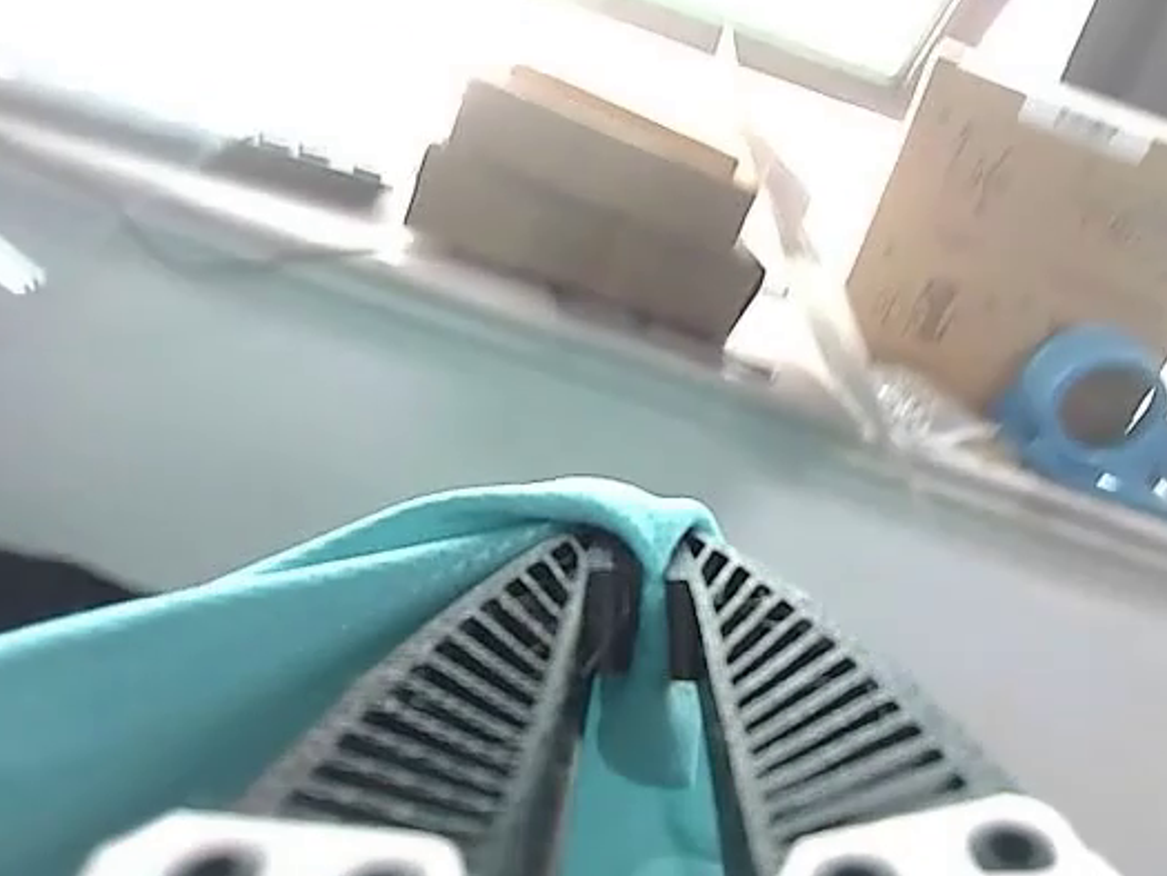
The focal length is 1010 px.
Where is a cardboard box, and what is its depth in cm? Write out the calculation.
Pixel: (1045, 212)
Edges: (986, 408), (1104, 101)
Size in pixels = √((1104 − 986)² + (408 − 101)²) = 329 px
True size ≈ 19.9 cm
Distance = focal length × true size / size in pixels = 1010 × 19.9 / 329 = 61.1 cm
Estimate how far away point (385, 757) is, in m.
0.090
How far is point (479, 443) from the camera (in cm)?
57.9
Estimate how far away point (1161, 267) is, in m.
0.614
